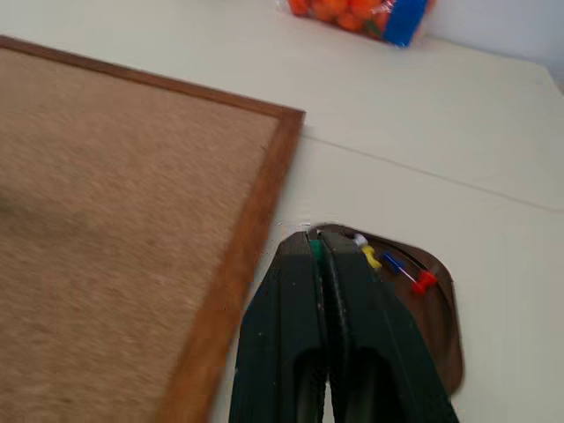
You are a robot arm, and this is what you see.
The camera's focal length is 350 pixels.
If I drew a straight line from pixel (92,62) to pixel (248,263), how long would it be (cm)? Just the number.

24.7

How far away from the viewer does pixel (92,62) sit (cm)? Just the number.

30.0

So how far away from us is pixel (248,263) in this picture (cm)? Just the number.

18.0

Can you tell how far pixel (440,296) is from the camera (cm)? Just the number.

18.6

Who is nearer to the camera, pixel (300,211) or pixel (234,300)?

pixel (234,300)

Please tell me the depth of pixel (118,232) as seen from the camera. In cm, please. Just the number.

18.1

the camera and pixel (67,242) less than 40 cm apart?

yep

